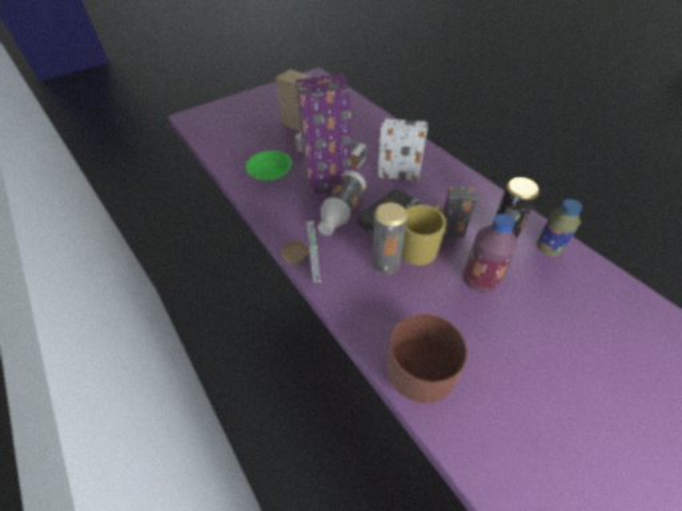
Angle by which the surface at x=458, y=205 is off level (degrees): 89
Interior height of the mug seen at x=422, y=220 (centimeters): 8
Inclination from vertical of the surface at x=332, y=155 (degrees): 0
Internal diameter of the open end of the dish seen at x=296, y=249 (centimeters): 5
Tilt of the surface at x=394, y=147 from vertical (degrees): 0
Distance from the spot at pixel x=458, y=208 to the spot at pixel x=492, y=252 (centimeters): 14
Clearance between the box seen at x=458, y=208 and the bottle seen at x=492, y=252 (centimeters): 7
